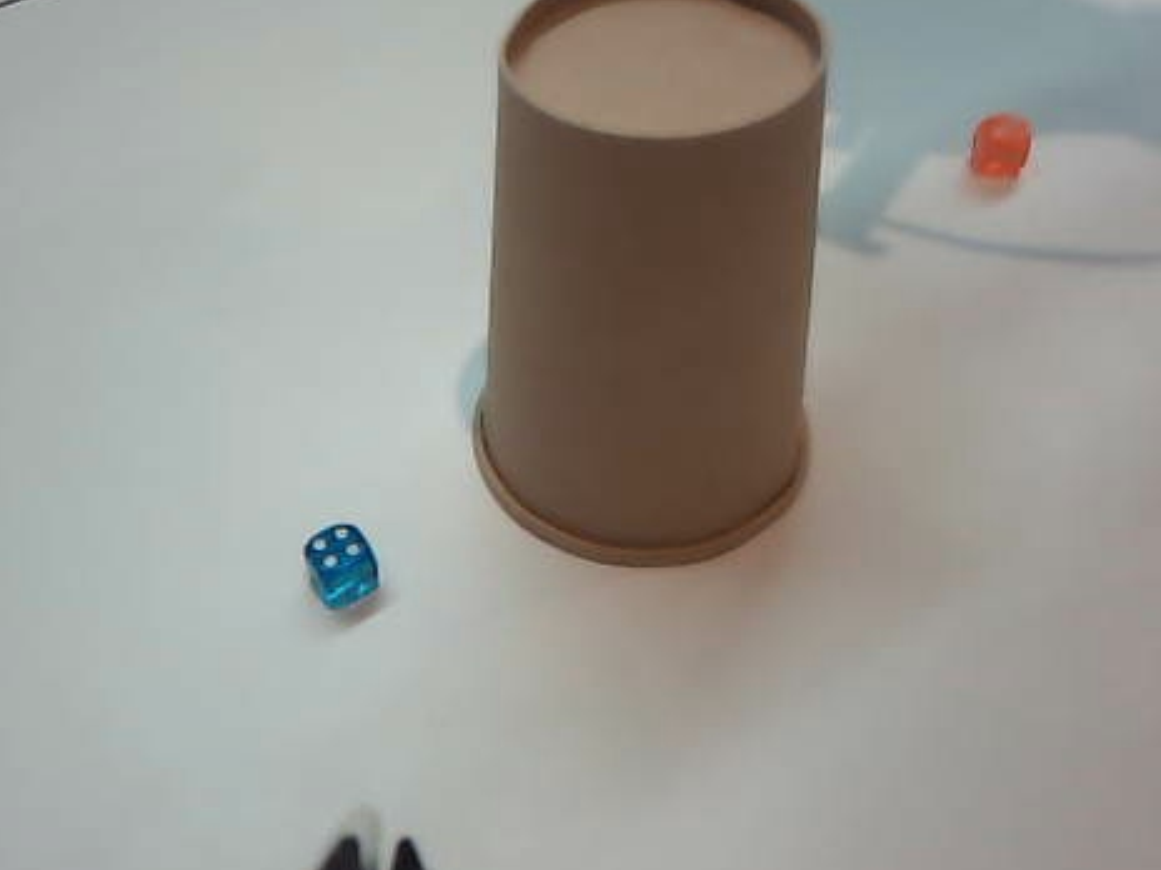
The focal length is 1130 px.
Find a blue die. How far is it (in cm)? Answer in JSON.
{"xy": [341, 558], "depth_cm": 21.9}
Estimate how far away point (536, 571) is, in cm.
22.9
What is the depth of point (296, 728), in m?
0.209
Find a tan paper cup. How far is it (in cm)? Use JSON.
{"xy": [656, 158], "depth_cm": 17.0}
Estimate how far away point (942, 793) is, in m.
0.194
